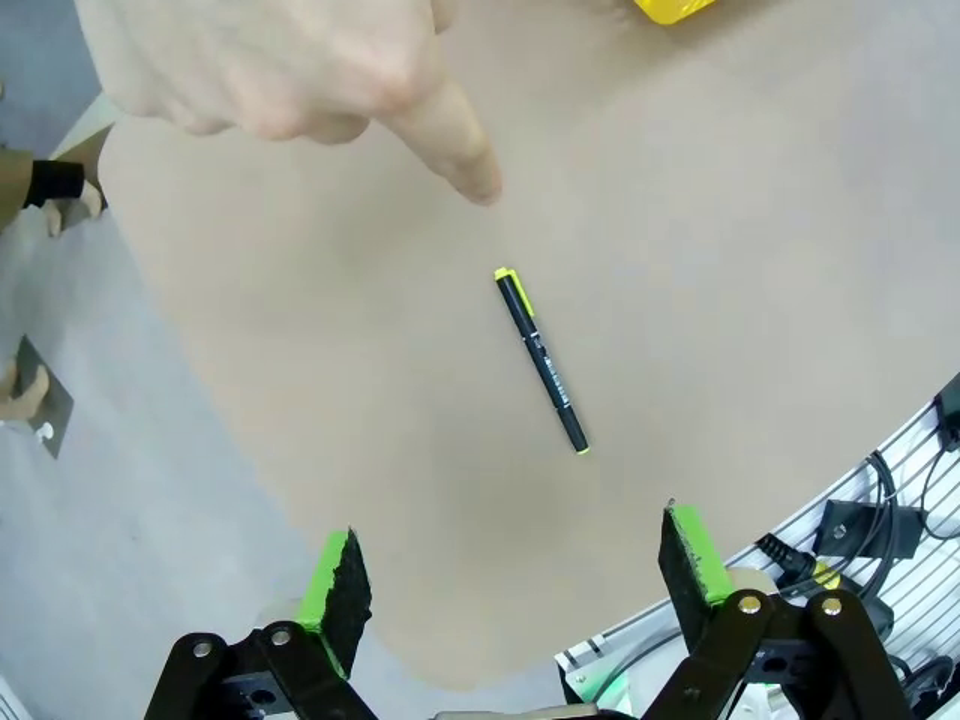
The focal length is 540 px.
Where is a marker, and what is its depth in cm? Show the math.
Location: (518, 303)
Edge pixels: (501, 267), (587, 451)
Size in pixels = √((587 - 501)² + (451 - 267)²) = 203 px
Actual size ≈ 13.4 cm
Distance from the camera = focal length × actual size / size in pixels = 540 × 13.4 / 203 = 35.6 cm
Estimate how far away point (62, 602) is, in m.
1.636
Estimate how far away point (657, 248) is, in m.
0.340
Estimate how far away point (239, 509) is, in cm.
140.1
